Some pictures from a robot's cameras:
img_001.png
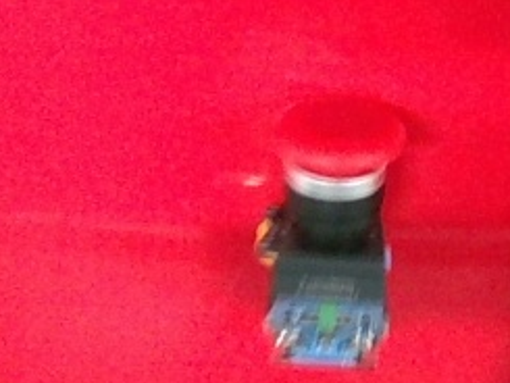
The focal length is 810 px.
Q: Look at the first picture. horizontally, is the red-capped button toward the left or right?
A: Right
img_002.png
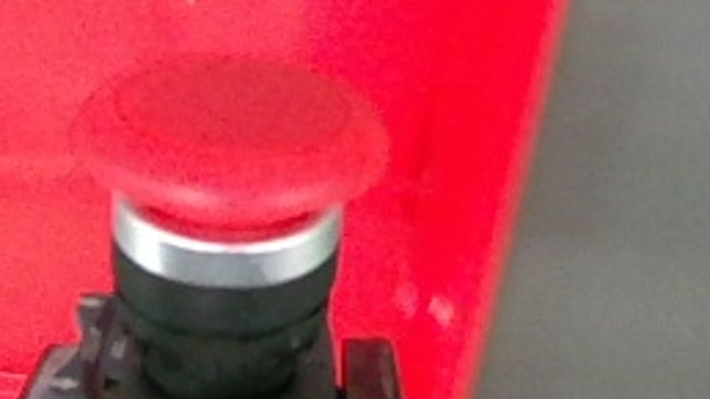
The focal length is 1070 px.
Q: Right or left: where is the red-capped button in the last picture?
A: Left
